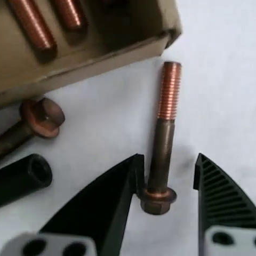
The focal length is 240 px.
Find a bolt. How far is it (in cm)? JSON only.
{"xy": [164, 128], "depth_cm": 13.7}
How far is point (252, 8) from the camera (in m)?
0.130
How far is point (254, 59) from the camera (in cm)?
13.3
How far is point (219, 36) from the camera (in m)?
0.131
